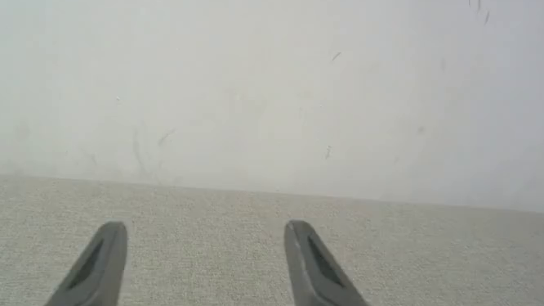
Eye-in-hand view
Is the surface at x=530, y=17 less than 700 millimeters out from the lens? Write 1 for yes and 0 for no.
=> 1
what depth is the surface at x=371, y=105 at
Report lengths in millimeters. Roughly is fine. Just the number.
=> 585
Distance of the surface at x=175, y=18 from the lens in millimeters? Roughly is fine. Just the number.
=> 471
How much distance separates the camera from the surface at x=199, y=54 in millimeters? Roughly is fine. Just the number.
=> 498
Is the surface at x=124, y=24 nearer the camera than the surface at x=381, y=284, or is it the reverse?
=> surface at x=381, y=284
